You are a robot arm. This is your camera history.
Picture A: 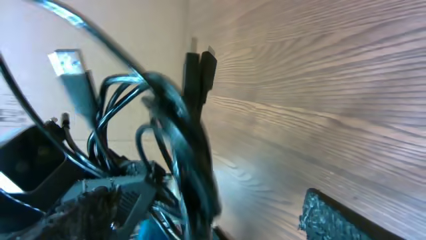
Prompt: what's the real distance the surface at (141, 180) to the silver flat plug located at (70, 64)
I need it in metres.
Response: 0.088

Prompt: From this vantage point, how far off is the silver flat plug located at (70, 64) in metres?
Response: 0.111

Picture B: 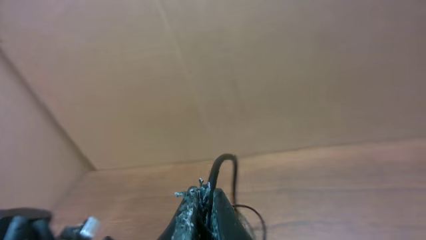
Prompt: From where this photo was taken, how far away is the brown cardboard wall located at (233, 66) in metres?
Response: 0.622

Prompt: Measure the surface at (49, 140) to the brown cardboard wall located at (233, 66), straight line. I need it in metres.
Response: 0.911

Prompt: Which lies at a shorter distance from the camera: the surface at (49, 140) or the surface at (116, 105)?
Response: surface at (116, 105)

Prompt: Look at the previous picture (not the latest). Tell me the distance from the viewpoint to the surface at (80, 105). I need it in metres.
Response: 0.123

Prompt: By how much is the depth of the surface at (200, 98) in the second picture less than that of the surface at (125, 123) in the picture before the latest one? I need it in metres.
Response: 0.183

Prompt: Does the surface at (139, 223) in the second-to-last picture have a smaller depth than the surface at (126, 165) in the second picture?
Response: yes

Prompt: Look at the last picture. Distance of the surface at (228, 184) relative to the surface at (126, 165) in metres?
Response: 0.543

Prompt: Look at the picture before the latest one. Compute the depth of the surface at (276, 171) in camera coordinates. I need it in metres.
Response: 0.412

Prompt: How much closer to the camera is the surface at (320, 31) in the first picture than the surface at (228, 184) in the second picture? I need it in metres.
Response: 0.378

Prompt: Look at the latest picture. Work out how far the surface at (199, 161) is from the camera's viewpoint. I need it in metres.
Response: 0.868

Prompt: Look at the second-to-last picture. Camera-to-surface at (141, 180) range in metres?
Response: 0.155

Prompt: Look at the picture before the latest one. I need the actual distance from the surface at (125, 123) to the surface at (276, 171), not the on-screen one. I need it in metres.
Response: 0.686

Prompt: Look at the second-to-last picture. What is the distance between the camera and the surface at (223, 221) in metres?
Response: 0.585

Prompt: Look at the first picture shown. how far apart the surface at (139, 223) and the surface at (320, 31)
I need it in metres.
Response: 0.358

